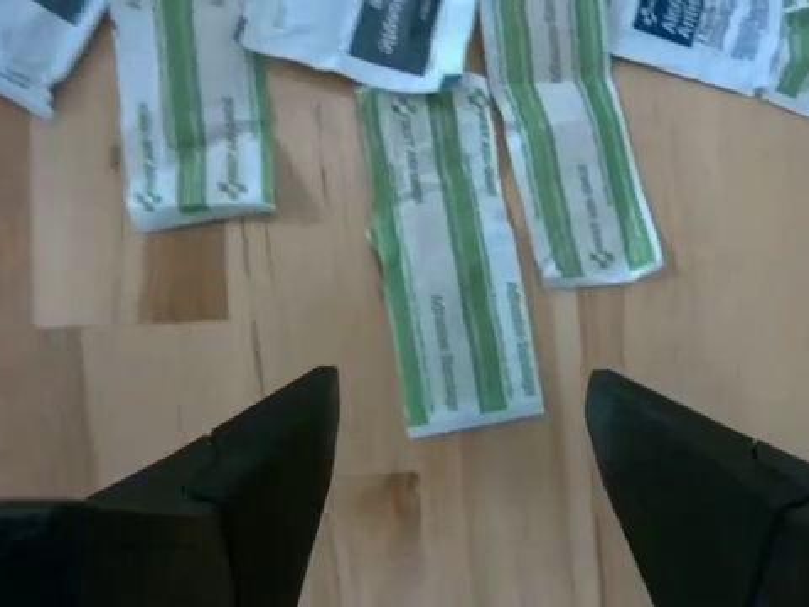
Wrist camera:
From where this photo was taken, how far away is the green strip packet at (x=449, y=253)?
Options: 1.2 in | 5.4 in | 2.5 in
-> 5.4 in
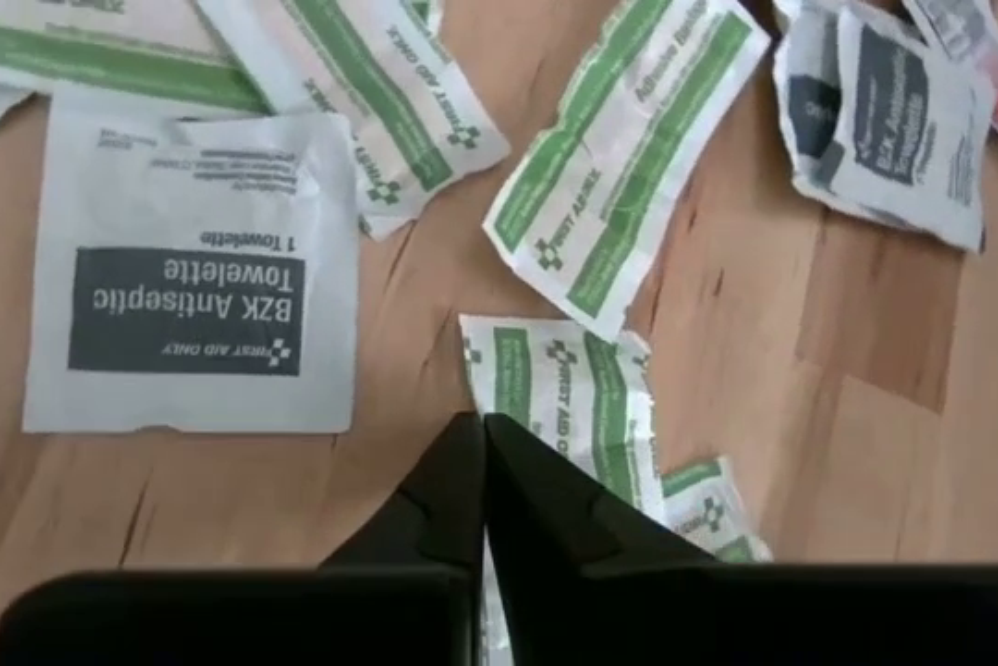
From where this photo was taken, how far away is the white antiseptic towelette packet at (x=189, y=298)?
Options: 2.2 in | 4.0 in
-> 4.0 in
